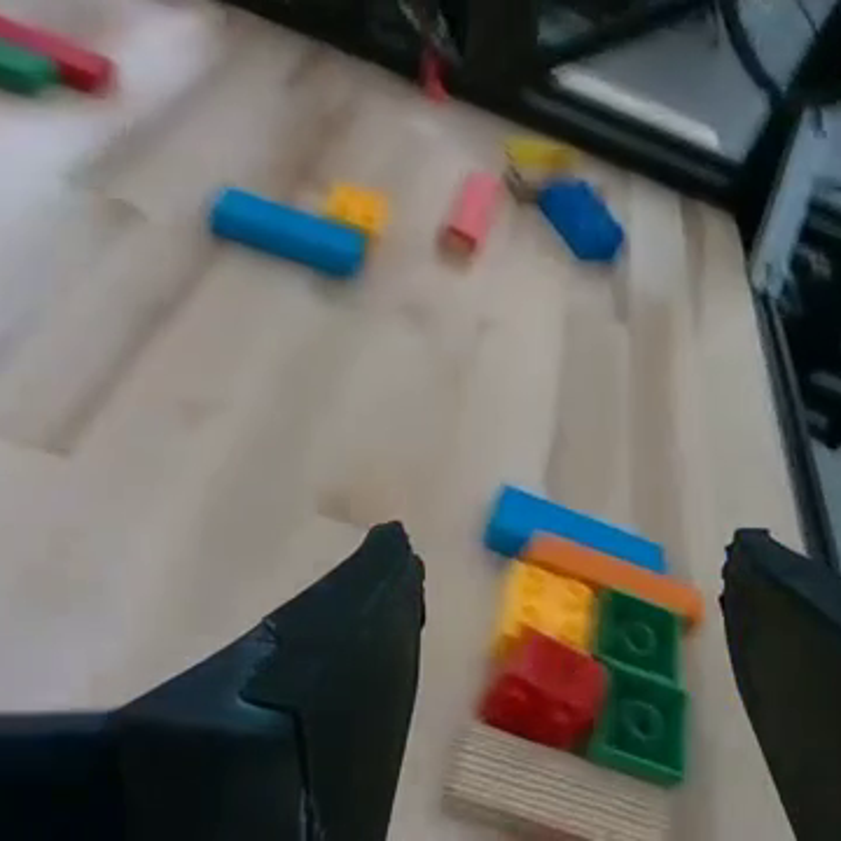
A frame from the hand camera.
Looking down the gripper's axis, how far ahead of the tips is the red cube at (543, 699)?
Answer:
10.0 centimetres
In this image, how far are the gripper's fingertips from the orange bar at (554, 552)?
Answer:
18.4 centimetres
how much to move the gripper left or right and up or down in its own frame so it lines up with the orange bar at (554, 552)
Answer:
0.8 centimetres right, 8.9 centimetres down
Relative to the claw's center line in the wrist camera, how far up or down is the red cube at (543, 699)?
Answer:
10.8 centimetres down
